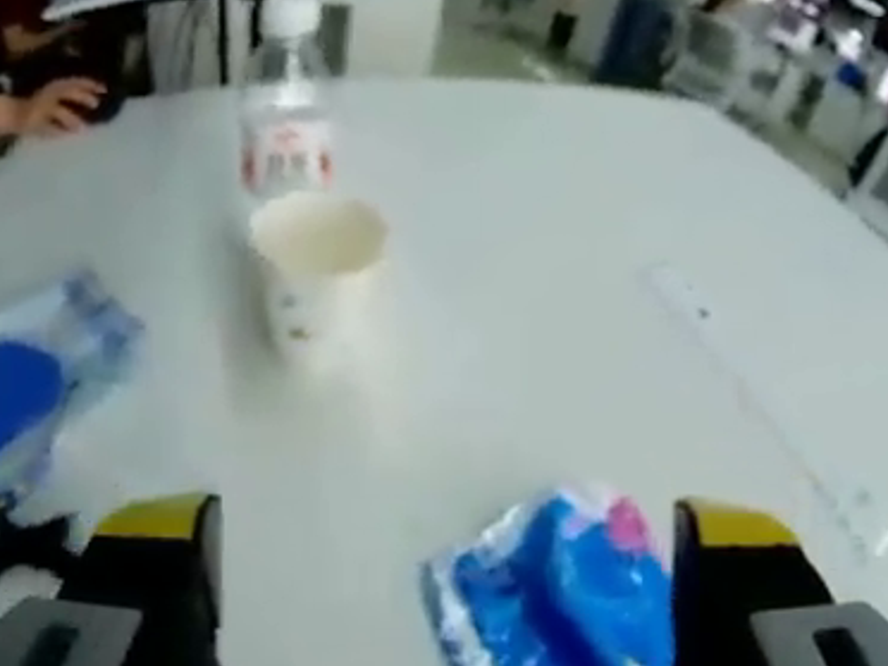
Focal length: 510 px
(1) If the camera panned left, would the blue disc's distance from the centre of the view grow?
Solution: No
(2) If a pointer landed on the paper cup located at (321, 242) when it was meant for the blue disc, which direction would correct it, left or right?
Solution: Left
